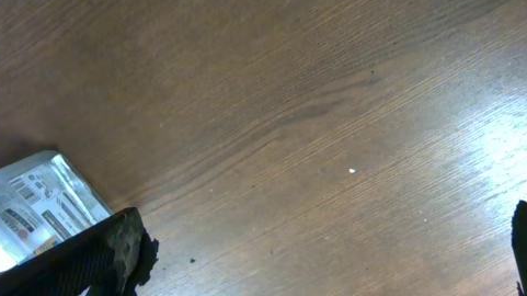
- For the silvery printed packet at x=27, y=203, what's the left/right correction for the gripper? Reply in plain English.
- 212 mm left, approximately.
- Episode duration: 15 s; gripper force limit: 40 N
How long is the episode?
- 15 seconds
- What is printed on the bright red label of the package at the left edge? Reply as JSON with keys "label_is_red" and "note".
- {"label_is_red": false, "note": "The package's label is whitish with dark print, not bright red, and the print is too blurry to read."}
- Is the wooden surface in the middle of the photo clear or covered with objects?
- It is mostly clear, with only a few small specks on it.
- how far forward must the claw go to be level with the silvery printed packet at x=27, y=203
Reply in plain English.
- 130 mm from the fingertips.
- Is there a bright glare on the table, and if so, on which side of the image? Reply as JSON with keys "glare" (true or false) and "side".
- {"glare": true, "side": "right"}
